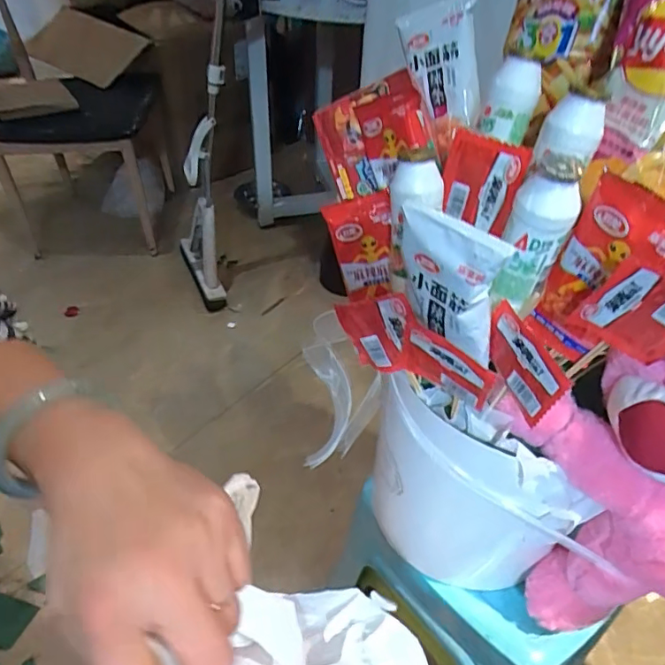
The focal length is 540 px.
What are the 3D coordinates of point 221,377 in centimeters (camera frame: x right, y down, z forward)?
(-29.3, 11.8, 142.6)

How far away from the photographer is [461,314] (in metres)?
0.34

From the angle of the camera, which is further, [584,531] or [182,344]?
[182,344]

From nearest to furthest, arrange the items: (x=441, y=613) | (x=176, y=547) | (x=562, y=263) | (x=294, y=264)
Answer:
(x=176, y=547) → (x=562, y=263) → (x=441, y=613) → (x=294, y=264)

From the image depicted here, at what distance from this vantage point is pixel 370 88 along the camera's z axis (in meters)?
0.45

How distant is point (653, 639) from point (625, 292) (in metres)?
0.94

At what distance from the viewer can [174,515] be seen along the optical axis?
215 mm

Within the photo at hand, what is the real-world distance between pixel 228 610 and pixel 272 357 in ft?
3.97

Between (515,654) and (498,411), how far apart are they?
0.29m

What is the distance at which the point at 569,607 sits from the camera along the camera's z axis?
1.600ft

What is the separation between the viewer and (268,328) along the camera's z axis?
148.8 cm

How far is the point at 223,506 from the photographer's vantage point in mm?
232

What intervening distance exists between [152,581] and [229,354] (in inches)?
50.49

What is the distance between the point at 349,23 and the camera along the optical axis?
54.07 inches

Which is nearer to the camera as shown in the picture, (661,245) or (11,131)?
(661,245)

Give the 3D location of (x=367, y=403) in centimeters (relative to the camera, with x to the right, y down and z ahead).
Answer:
(4.3, 8.8, 66.4)

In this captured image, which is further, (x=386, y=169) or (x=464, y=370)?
(x=386, y=169)

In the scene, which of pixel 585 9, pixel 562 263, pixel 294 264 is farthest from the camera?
pixel 294 264

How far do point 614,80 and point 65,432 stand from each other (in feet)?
1.29

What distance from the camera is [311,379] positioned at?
51.94 inches

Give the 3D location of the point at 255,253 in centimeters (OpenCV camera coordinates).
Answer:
(-24.2, -24.7, 168.5)

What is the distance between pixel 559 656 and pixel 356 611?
11.03 inches

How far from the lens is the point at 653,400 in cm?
33.6
